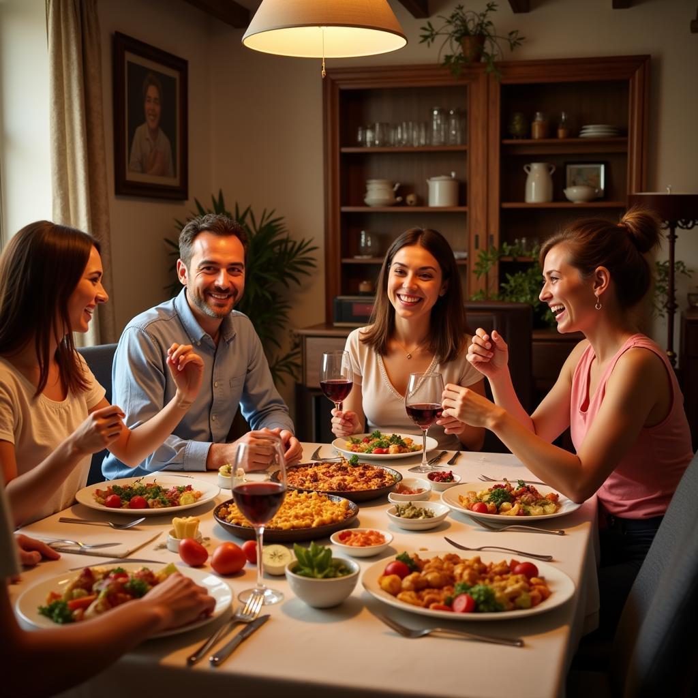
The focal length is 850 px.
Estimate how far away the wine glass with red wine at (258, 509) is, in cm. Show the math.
Opposite edges: (262, 433), (262, 604)
Physical size ≈ 25.2 cm
Size in the image = 604 - 433 = 171 px
Depth = focal length × physical size / size in the image = 850 × 25.2 / 171 = 125.3 cm
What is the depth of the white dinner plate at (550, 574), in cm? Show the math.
Opposite edges: (361, 574), (574, 594)
Physical size ≈ 31.5 cm
Size in the image = √((574 - 361)² + (594 - 574)²) = 214 px
Depth = focal length × physical size / size in the image = 850 × 31.5 / 214 = 125.1 cm
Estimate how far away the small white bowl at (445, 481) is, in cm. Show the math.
Opposite edges: (426, 478), (460, 478)
Physical size ≈ 7.5 cm
Size in the image = 460 - 426 = 34 px
Depth = focal length × physical size / size in the image = 850 × 7.5 / 34 = 187.5 cm
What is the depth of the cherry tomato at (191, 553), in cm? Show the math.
Opposite edges: (179, 553), (208, 553)
Physical size ≈ 4.9 cm
Size in the image = 208 - 179 = 29 px
Depth = focal length × physical size / size in the image = 850 × 4.9 / 29 = 143.6 cm
